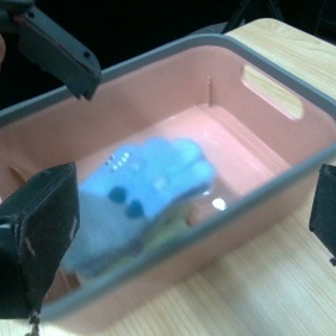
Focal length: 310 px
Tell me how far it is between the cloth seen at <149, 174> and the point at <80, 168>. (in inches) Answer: My estimate is 5.4 inches.
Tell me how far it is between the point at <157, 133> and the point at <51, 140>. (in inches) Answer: My estimate is 4.6 inches.
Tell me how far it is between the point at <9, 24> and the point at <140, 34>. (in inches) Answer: My estimate is 53.3 inches.
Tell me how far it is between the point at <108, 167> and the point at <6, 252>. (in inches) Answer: My estimate is 7.2 inches.
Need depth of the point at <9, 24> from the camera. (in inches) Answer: Estimated at 5.0 inches.
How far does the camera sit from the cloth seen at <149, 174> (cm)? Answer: 22.5 centimeters or so.
